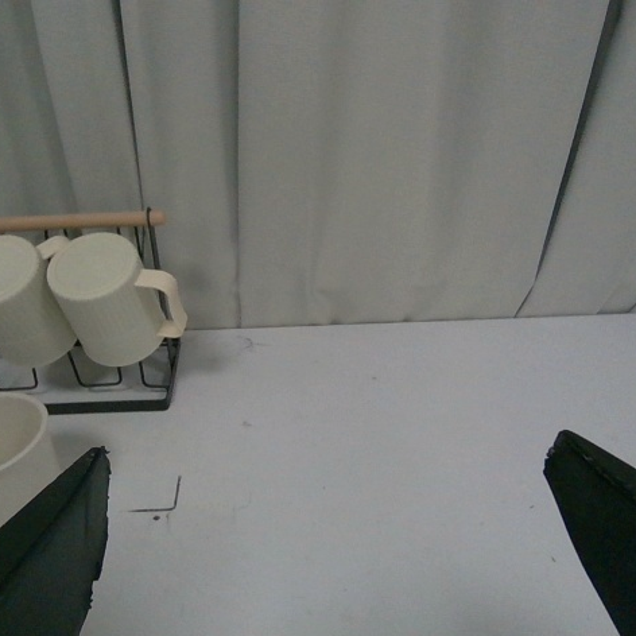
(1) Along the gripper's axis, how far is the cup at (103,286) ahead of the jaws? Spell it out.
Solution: thirty centimetres
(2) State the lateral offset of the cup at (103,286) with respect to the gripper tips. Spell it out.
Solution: thirteen centimetres to the left
